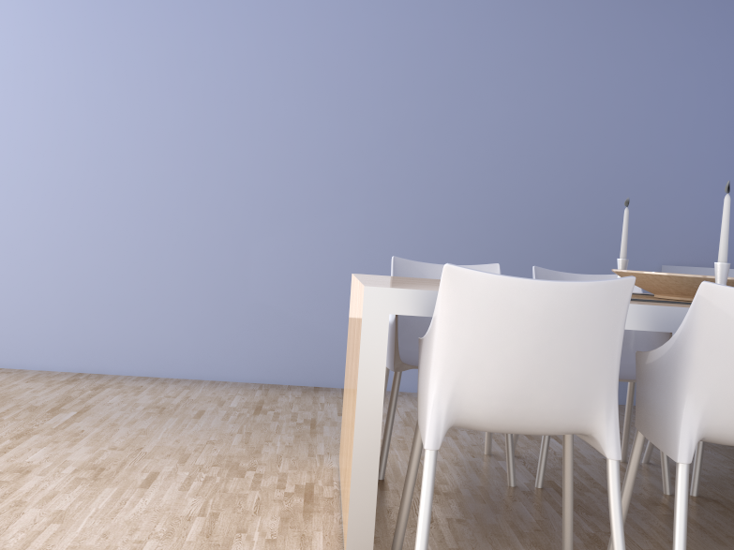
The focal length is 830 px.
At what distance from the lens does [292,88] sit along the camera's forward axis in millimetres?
4750

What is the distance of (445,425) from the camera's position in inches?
75.0

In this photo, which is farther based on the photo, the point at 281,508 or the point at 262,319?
the point at 262,319

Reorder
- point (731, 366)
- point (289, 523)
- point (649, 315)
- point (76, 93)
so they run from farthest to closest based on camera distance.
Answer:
point (76, 93) → point (289, 523) → point (649, 315) → point (731, 366)

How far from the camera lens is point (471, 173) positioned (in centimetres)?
481

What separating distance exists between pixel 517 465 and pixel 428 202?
193cm

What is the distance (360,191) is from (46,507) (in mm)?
2775

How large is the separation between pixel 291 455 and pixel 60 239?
7.45 feet

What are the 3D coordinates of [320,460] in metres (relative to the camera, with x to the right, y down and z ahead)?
(-0.18, 0.70, 3.16)

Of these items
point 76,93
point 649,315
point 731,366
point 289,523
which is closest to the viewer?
point 731,366

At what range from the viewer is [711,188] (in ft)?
16.0

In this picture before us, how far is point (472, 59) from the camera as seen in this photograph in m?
4.79

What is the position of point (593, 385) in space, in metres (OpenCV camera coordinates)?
(0.52, 0.25, 1.90)

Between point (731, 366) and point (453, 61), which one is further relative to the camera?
point (453, 61)

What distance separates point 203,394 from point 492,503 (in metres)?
2.02

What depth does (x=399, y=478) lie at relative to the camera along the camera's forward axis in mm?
2988

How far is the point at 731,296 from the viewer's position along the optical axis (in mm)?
1867

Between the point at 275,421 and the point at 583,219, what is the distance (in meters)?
2.22

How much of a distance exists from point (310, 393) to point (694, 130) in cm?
271

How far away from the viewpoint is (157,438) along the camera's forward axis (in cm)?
333

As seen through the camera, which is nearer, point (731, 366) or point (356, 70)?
point (731, 366)

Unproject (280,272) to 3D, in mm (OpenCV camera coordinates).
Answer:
(-495, -16, 4779)

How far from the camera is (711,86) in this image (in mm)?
4868
